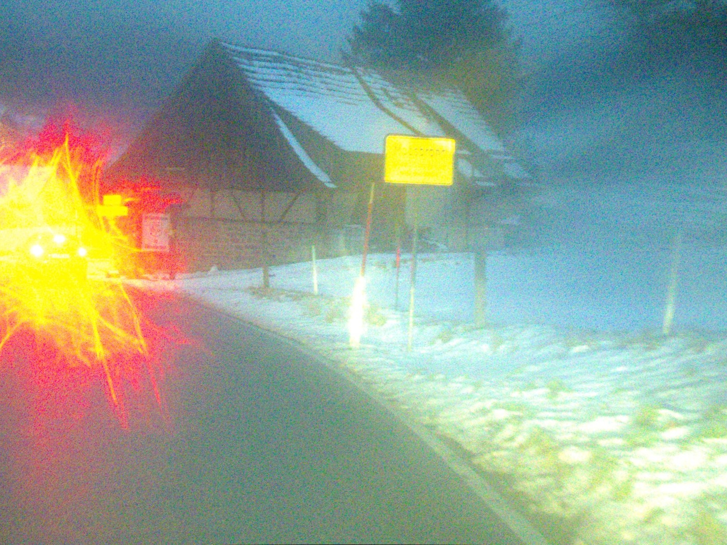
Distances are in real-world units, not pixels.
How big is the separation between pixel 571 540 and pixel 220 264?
49426 millimetres

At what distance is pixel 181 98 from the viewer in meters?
57.2

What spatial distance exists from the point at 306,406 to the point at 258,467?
3596mm

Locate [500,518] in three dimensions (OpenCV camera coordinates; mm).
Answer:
(766, 1363, 8683)

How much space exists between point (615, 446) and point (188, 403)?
18.0 ft

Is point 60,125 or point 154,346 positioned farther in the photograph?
point 60,125

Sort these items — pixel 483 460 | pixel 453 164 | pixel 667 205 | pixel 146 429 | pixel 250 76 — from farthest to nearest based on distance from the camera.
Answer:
pixel 667 205, pixel 250 76, pixel 453 164, pixel 146 429, pixel 483 460

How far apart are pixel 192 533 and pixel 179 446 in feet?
10.6

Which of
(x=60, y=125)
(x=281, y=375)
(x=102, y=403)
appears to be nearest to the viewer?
(x=102, y=403)

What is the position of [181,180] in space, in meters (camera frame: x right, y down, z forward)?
(-6.75, -3.37, 57.58)

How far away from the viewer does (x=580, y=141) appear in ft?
65.9

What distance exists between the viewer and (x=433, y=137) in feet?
66.5

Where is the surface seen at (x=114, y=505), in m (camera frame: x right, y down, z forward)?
(-1.43, 1.34, 8.97)

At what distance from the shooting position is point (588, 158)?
66.3 ft

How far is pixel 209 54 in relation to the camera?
186 feet

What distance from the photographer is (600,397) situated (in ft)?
41.0

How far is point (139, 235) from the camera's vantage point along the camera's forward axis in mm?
53671

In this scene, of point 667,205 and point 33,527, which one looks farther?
point 667,205

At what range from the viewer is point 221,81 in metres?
56.8

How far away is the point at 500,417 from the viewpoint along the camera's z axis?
12.4 meters

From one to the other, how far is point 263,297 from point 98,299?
2079 centimetres

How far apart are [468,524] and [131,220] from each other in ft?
151

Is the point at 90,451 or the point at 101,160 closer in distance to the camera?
the point at 90,451
